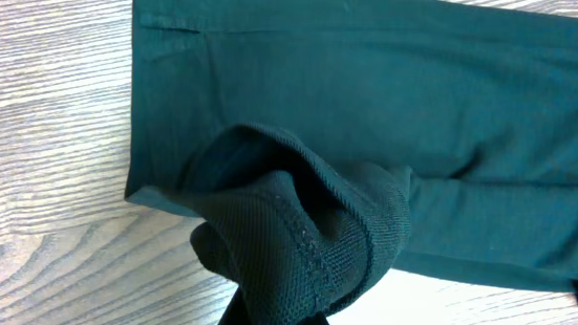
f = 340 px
Question: From the camera's viewpoint, is pixel 541,240 closer in than pixel 86,65? Answer yes or no.
Answer: No

Question: From the camera's viewpoint, is pixel 179,105 closer in than pixel 518,76? Answer yes or no.
Answer: Yes

Question: From the camera's viewpoint, is pixel 250,288 closer in than pixel 169,317? Answer yes or no.
Answer: Yes

Question: Could you estimate how far pixel 85,264 is from the camera? (Unit: centimetres) No need to be exact. Write numbers in words.
Answer: Twenty-three centimetres

